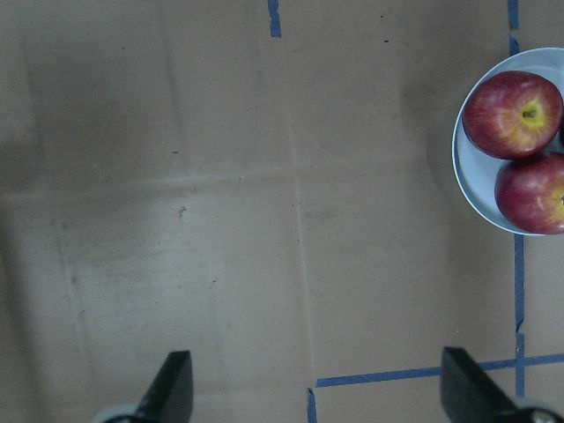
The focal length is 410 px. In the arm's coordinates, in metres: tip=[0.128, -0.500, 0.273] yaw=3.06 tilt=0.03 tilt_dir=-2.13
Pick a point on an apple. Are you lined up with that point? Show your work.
Apple: pixel (512, 115)
Where the gripper would land: (293, 246)
Error right in the picture ≈ 0.187 m
Error up in the picture ≈ 0.123 m
Picture right, in the arm's axes = (cos(yaw), sin(yaw)) = (cos(3.06), sin(3.06)) = (-0.997, 0.082)
Picture up, in the arm's axes = (-sin(yaw), cos(yaw)) = (-0.082, -0.997)
Move = error right · picture right + error up · picture up = 0.187 · (-0.997, 0.082) + 0.123 · (-0.082, -0.997) = (-0.197, -0.107) m
Goal = tip + move = (0.128, -0.500) + (-0.197, -0.107) = (-0.069, -0.607) m
Distance to move = √((-0.197)² + (-0.107)²) = 0.224 m
Lined up (within 0.02 m)? 0.224 ≥ 0.02, so no
